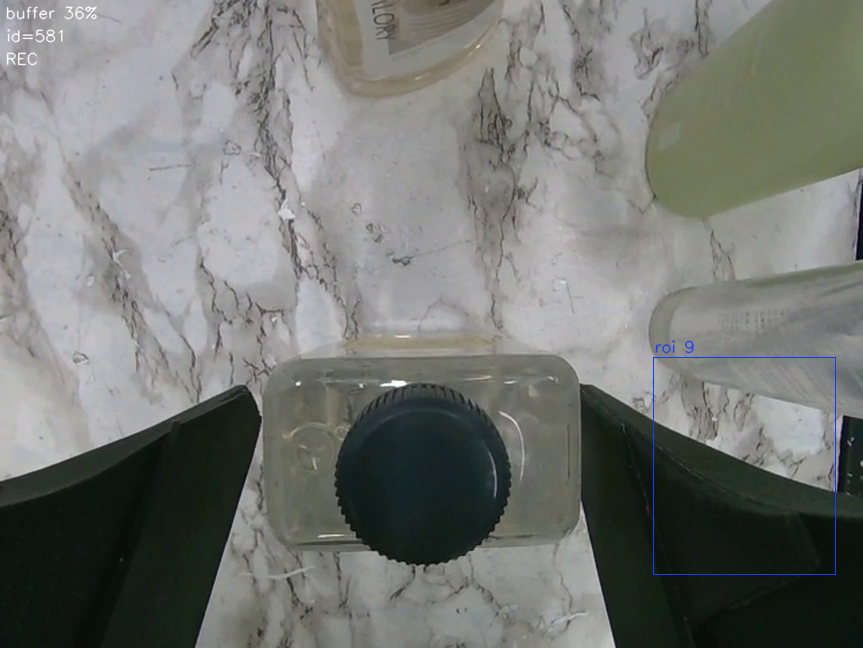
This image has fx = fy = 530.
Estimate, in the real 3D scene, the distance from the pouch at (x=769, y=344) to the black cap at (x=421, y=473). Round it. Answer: 15 centimetres
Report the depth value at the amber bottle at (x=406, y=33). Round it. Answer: 21 centimetres
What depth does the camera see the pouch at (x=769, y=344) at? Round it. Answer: 19 centimetres
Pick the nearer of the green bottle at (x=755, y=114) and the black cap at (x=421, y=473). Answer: the black cap
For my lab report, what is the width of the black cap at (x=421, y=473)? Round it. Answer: 3 centimetres
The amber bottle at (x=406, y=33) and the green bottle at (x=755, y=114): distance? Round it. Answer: 14 centimetres
